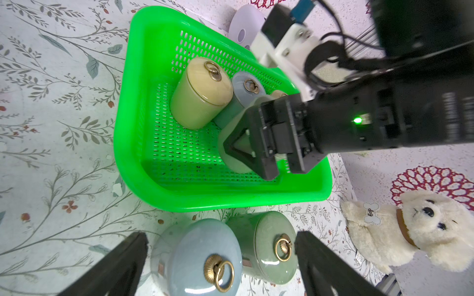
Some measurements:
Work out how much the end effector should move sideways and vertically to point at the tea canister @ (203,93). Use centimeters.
left: 3.0, up: 4.6
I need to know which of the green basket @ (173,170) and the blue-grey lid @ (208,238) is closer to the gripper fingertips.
blue-grey lid
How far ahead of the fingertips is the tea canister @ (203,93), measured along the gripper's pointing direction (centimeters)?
17.2
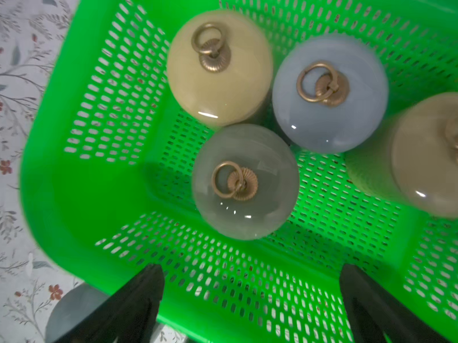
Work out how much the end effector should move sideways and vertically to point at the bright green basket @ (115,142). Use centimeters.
left: 13.8, up: 2.4
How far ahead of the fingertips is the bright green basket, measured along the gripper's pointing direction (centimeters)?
11.9
